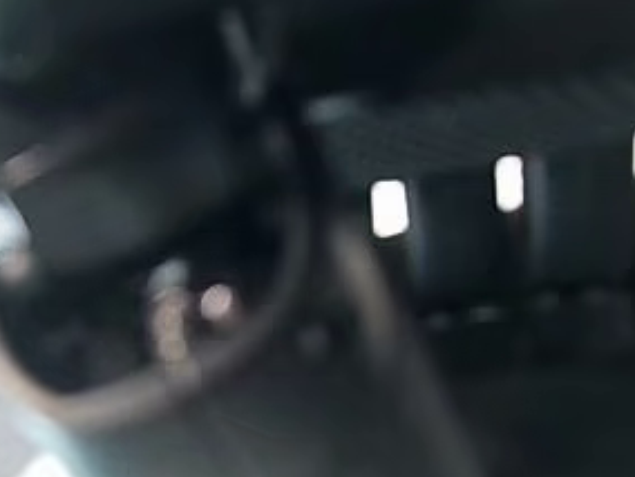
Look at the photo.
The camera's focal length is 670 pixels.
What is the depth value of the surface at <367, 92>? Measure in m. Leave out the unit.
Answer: 0.066
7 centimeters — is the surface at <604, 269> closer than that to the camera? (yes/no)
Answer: no
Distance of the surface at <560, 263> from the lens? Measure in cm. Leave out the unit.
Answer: 10.9
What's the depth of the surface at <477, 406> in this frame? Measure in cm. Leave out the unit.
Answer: 9.6
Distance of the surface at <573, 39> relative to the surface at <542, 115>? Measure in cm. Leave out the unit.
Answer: 0.9
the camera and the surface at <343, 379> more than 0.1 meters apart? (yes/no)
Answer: no
